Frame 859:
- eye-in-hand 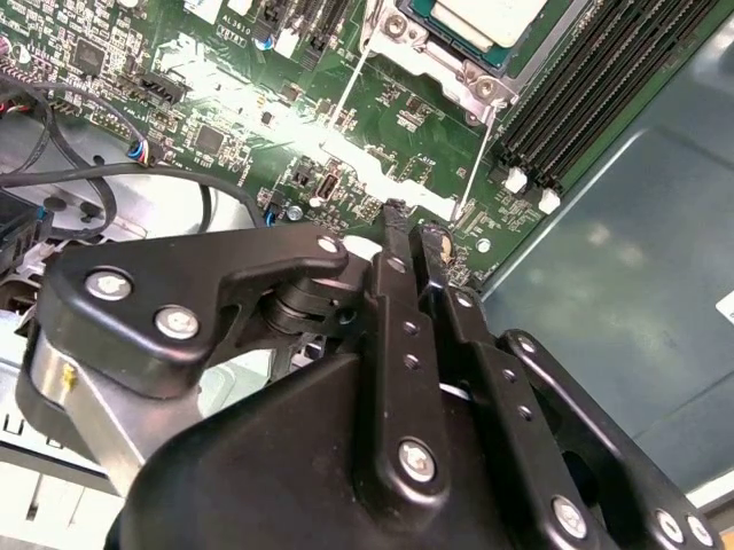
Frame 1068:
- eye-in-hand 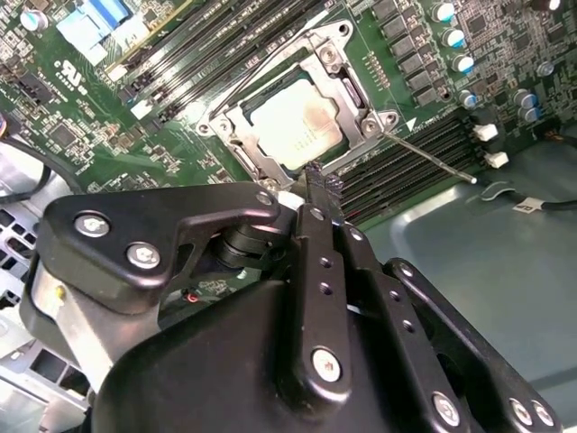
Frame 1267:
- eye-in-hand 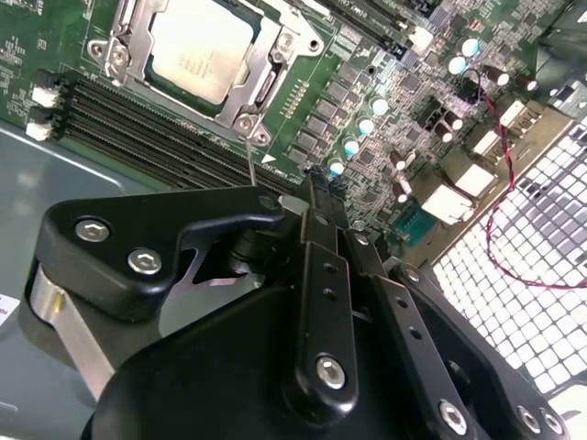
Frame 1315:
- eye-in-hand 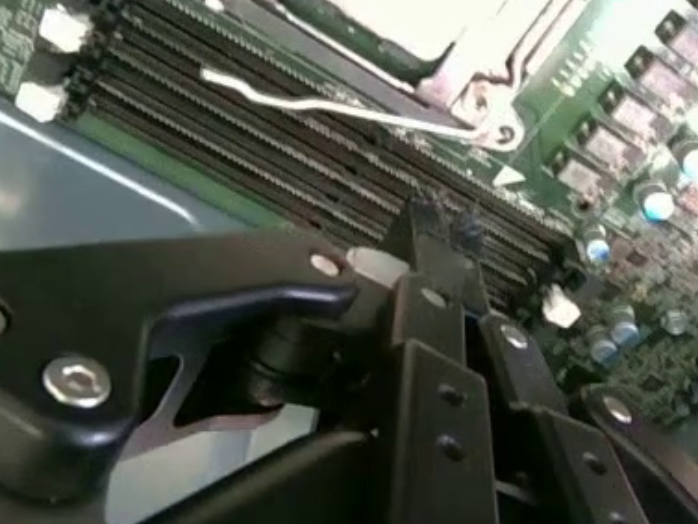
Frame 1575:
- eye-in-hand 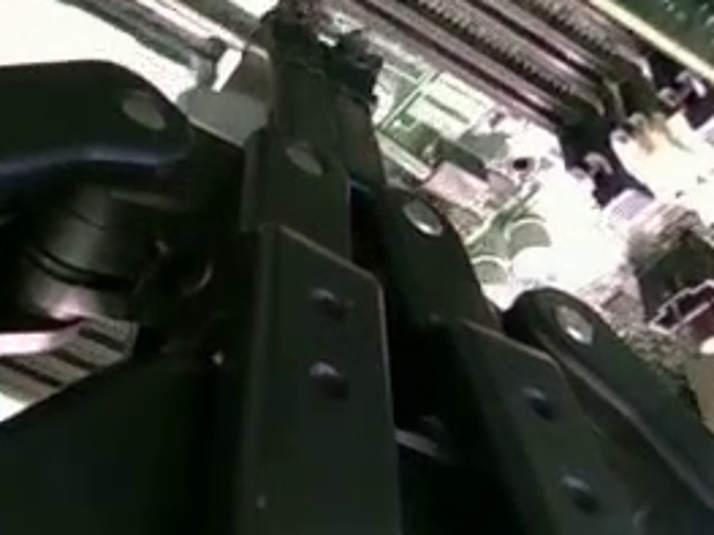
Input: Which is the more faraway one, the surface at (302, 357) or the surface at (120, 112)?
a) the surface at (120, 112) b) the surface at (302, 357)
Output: a)
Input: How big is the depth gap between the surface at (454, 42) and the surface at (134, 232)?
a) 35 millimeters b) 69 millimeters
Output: b)
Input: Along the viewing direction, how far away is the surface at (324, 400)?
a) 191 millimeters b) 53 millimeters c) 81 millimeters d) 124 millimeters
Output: c)
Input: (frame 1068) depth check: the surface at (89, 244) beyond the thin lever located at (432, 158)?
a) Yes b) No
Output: b)
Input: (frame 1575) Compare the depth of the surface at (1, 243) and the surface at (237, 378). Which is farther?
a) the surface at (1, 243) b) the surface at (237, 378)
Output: a)
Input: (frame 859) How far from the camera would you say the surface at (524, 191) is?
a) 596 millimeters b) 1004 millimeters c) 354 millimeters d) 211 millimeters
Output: d)
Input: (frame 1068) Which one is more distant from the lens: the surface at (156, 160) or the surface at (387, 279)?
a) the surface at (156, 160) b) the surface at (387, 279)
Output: a)
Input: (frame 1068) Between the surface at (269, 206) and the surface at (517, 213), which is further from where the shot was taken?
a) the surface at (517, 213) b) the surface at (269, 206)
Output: a)
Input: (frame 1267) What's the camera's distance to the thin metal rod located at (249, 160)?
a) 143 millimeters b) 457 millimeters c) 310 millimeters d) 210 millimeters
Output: d)
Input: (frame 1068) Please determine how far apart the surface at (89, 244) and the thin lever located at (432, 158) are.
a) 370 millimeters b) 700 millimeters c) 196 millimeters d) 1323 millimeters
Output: c)
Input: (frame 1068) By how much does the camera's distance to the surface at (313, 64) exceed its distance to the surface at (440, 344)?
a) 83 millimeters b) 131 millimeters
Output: a)
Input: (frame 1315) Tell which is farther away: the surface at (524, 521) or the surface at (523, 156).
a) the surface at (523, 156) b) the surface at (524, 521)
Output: a)
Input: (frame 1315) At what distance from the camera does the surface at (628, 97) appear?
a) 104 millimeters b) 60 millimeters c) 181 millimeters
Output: c)
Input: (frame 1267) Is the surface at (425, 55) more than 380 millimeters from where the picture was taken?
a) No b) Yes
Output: a)
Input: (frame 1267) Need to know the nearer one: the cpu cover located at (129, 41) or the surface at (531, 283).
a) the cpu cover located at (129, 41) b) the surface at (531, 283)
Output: b)
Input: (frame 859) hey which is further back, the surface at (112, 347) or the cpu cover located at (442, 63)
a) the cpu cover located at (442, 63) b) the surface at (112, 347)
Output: a)
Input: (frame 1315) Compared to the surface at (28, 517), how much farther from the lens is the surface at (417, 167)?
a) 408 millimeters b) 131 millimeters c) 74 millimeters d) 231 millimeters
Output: b)
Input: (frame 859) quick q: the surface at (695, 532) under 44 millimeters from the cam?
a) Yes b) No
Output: b)
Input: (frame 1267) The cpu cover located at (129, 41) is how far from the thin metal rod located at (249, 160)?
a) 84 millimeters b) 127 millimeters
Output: a)
